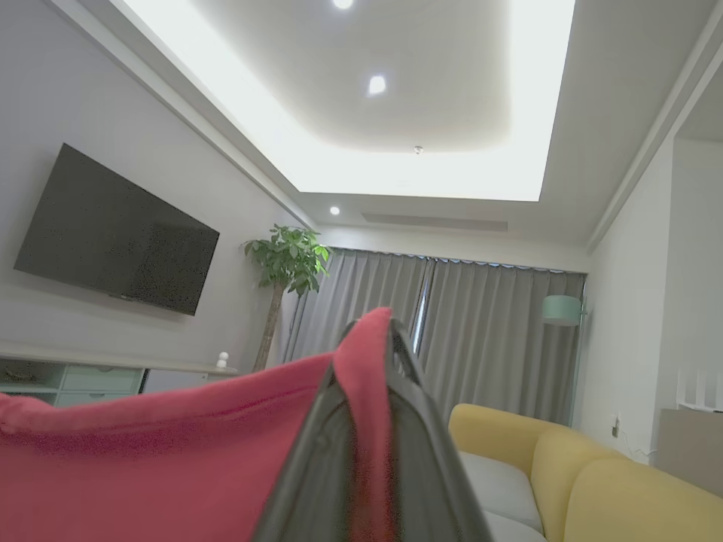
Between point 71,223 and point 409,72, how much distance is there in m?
2.091

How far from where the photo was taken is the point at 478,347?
11.619ft

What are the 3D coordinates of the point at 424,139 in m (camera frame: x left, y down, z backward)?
(-0.465, -0.968, -2.812)

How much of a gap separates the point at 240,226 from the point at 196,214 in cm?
49.1

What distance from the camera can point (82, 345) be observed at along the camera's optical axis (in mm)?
2235

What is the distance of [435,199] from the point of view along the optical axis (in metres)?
3.441

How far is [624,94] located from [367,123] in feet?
5.260

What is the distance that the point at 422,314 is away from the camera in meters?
3.845

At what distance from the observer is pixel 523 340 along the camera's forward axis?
342.4 cm

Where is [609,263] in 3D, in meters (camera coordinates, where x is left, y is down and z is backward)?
(-1.800, -0.059, -2.636)

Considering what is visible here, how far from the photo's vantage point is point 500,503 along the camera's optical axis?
56.65 inches

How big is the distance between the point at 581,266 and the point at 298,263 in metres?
2.663

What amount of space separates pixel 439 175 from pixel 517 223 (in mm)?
903

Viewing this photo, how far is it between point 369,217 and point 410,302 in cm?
105.8

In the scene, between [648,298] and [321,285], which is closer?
[648,298]

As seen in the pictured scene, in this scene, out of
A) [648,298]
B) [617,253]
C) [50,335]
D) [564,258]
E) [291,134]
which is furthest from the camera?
[564,258]

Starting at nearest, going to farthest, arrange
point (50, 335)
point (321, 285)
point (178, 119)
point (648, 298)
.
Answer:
point (648, 298), point (50, 335), point (178, 119), point (321, 285)

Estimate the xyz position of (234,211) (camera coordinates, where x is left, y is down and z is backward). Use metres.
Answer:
(1.117, -0.516, -3.337)

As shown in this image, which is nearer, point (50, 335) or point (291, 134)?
point (50, 335)

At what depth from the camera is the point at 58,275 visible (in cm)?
202.2

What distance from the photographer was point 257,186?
3.567 meters

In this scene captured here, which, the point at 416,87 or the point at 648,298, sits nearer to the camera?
the point at 648,298

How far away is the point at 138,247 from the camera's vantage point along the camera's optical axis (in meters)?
2.437
